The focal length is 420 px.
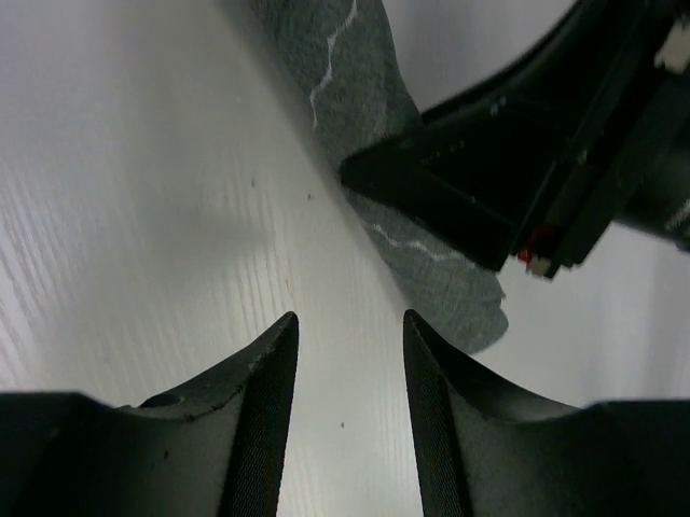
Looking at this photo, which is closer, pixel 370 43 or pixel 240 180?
pixel 370 43

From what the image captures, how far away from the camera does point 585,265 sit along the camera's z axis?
1.133 ft

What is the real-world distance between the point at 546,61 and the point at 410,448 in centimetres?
25.3

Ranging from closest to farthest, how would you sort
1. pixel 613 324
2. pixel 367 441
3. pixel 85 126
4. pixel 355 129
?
pixel 85 126, pixel 355 129, pixel 367 441, pixel 613 324

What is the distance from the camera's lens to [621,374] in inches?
16.97

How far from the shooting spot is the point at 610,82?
4.40 inches

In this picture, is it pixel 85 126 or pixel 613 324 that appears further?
pixel 613 324

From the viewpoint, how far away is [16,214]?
0.491 feet

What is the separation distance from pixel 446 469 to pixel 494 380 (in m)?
0.020

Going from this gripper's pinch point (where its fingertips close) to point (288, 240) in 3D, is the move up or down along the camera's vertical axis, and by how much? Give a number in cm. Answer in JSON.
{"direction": "up", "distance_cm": 2.8}

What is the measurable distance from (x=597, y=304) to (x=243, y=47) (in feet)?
1.158

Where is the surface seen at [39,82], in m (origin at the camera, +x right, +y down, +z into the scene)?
(-0.107, -0.061, 0.144)

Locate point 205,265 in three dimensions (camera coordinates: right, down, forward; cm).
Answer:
(-6.5, 0.2, 18.9)

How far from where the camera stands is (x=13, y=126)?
0.471 ft

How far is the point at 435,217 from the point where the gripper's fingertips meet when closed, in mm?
56

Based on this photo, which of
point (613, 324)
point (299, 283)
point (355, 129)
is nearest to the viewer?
point (355, 129)

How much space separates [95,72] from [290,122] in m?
0.077

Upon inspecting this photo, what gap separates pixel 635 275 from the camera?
39.5 cm

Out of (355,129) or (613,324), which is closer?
(355,129)

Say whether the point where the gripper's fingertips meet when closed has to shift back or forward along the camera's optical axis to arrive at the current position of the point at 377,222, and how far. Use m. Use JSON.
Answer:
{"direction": "forward", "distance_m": 0.064}

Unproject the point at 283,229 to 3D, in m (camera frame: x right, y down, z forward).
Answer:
(-0.033, -0.015, 0.204)

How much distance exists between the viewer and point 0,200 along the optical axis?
14.7 cm

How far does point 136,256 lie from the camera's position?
173mm

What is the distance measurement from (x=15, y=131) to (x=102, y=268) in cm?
5.6

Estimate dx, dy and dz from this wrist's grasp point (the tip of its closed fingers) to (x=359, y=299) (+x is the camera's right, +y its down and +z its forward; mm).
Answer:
(6, 4, 87)

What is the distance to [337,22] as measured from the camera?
0.504 ft

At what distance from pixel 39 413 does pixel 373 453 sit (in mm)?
267
